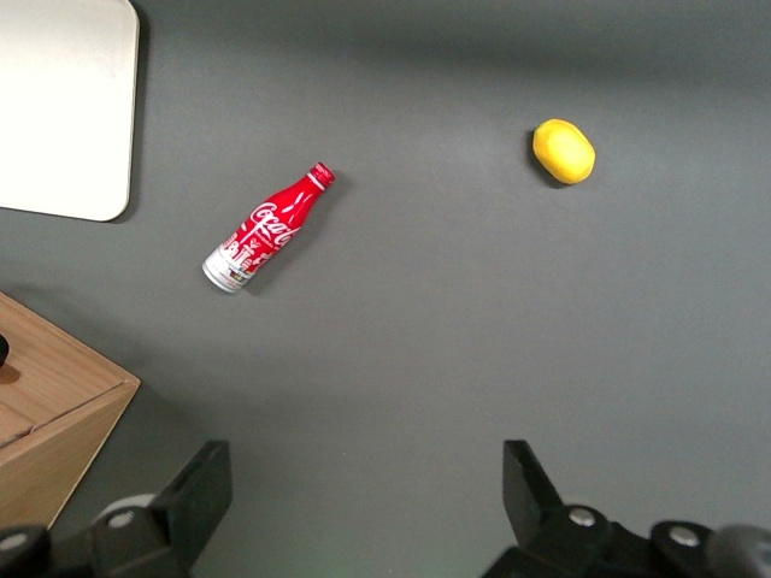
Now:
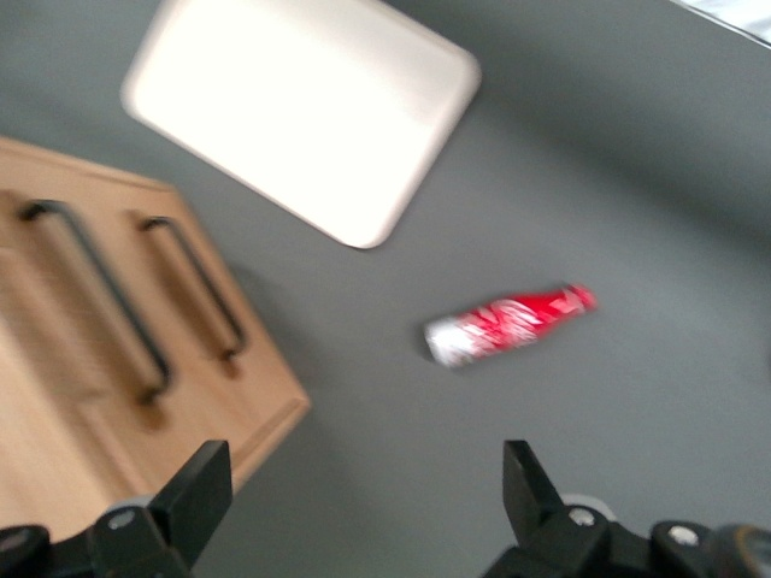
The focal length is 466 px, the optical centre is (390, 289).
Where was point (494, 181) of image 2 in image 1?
[203, 103]
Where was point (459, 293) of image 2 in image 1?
[221, 219]
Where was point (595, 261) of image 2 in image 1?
[326, 136]
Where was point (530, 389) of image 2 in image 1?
[326, 278]
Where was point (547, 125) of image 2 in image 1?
[225, 30]
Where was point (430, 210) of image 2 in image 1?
[159, 155]
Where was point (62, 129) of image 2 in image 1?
out of view
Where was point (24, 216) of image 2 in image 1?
out of view
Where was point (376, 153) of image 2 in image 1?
[85, 124]
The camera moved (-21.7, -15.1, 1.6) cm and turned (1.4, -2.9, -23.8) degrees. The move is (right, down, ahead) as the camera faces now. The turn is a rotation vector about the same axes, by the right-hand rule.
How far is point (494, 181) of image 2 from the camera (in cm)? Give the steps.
Match in image 1: (203, 103)
Lens distortion: small
With the camera's turn undone = (203, 103) rotated by (-1.4, 2.9, 23.8) degrees = (317, 65)
Disparity in x = 317 - 494 = -177 px
Pixels from centre = 317 - 390 = -73 px
Depth = (focal length · move right - pixels from centre · move ahead) / disparity = (466 · (-21.7) - (-73) · 1.6) / (-177) = (-10112.2 - (-116.8)) / (-177) = -9995.4 / (-177) = 56.5 cm
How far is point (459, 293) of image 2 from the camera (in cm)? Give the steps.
Match in image 1: (221, 219)
Lens distortion: small
With the camera's turn undone = (221, 219) rotated by (-1.4, 2.9, 23.8) degrees = (287, 175)
Disparity in x = 287 - 459 = -172 px
Pixels from centre = 287 - 390 = -103 px
Depth = (focal length · move right - pixels from centre · move ahead) / disparity = (466 · (-21.7) - (-103) · 1.6) / (-172) = (-10112.2 - (-164.8)) / (-172) = -9947.4 / (-172) = 57.8 cm
